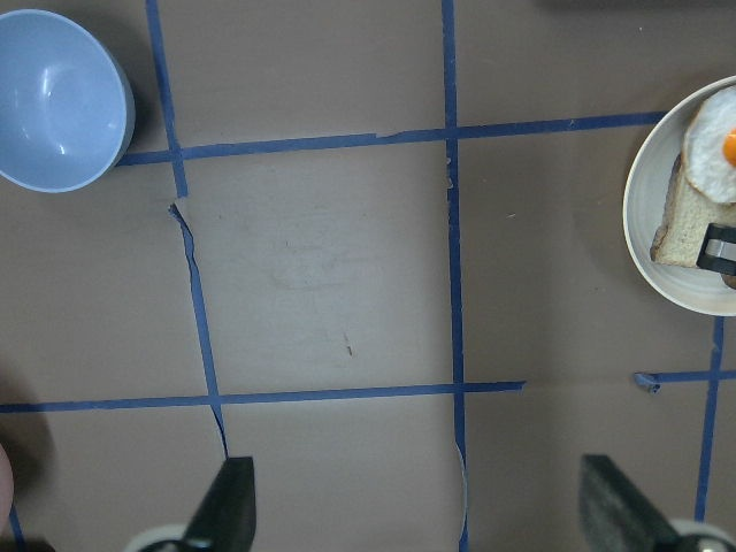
Q1. Relative to the gripper, is the bread at (691, 212) on the left side? Write 1 for yes and 0 for no.
A1. 0

Q2. Does a forward move of 50 cm take the gripper's fingertips past the bread at (691, 212)? Write 1 for yes and 0 for no.
A2. 1

Q3. Hey, the place where the bread at (691, 212) is: how would the plate at (696, 290) have to move to get there, in the camera's left/right, up/down and forward/back? Measure in centimeters.
A3. left by 1.7 / up by 6.6 / back by 2.2

